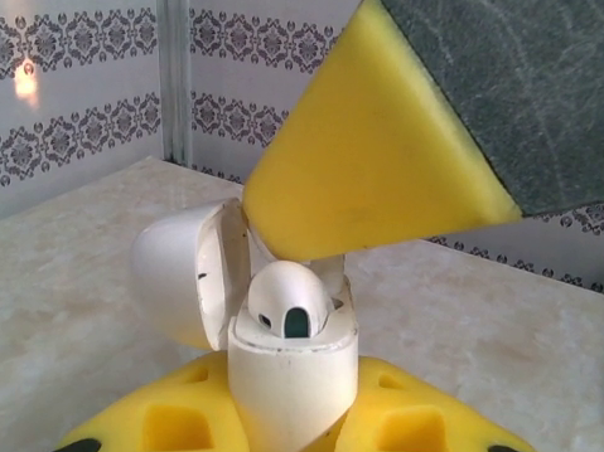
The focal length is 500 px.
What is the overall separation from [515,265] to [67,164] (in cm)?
64.6

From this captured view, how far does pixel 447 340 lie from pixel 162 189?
45.4 cm

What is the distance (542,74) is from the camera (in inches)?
2.39

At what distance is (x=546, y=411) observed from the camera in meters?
0.418

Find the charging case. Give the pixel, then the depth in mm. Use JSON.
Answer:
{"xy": [286, 394], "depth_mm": 68}

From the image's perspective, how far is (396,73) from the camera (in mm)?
63

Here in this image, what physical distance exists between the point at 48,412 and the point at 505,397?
370mm

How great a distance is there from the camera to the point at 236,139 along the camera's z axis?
82.9 centimetres

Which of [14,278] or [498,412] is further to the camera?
[14,278]

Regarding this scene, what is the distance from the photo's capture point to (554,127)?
6.1cm

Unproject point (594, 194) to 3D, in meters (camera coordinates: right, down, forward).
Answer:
(0.037, -0.004, 0.062)

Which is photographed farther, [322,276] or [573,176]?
[322,276]

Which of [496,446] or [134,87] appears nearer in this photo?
[496,446]

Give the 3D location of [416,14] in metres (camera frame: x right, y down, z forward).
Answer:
(0.014, -0.027, 0.061)

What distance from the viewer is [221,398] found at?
0.234 feet

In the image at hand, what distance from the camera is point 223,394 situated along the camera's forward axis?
7.2 cm

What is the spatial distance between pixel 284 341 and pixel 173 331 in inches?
0.65

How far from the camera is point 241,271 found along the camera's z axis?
0.298 ft
